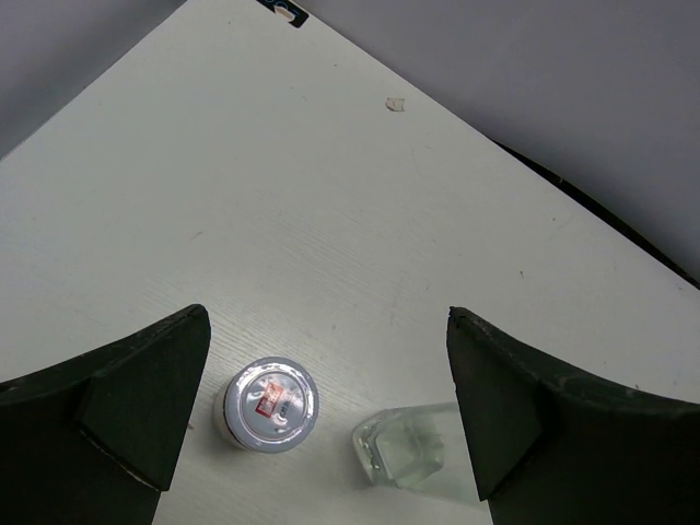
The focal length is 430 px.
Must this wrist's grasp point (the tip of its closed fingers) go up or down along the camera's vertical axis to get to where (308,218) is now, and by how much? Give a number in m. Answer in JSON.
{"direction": "up", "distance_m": 0.067}

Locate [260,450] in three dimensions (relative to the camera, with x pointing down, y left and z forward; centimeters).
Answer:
(11.5, 5.1, 26.8)

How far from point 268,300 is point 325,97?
260 mm

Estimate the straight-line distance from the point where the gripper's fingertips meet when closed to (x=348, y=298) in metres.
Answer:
0.281

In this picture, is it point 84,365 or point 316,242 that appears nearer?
point 84,365

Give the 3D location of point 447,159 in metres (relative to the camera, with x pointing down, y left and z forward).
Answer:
(-0.137, -0.135, 0.547)

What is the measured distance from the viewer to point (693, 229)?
0.617m

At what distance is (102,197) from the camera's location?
1.237ft

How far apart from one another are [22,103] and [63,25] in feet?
0.268

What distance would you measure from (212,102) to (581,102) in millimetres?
446

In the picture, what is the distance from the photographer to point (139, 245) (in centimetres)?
37.5

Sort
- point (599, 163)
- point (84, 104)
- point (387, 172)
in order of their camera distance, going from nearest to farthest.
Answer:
point (84, 104) → point (387, 172) → point (599, 163)

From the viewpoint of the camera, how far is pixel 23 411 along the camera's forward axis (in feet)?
0.215

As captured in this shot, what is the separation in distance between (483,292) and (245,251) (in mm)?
273

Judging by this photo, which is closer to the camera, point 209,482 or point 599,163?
point 209,482

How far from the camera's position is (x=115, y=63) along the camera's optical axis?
0.426m

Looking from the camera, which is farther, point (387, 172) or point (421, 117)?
point (421, 117)

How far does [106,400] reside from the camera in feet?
0.287

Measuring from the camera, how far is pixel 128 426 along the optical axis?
0.315ft

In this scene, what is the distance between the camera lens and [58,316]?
33.4 centimetres

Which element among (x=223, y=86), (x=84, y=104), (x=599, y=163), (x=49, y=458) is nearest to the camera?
(x=49, y=458)

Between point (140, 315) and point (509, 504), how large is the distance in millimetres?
333

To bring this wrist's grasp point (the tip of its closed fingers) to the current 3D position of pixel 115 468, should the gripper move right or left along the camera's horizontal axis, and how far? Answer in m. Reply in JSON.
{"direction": "left", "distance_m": 0.043}

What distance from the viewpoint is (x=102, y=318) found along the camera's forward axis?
0.345 meters

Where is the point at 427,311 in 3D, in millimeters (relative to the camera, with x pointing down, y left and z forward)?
(47, -91, 457)

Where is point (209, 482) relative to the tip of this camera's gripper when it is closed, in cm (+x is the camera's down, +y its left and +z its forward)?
(15.2, 9.8, 18.2)

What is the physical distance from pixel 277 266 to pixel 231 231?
55mm
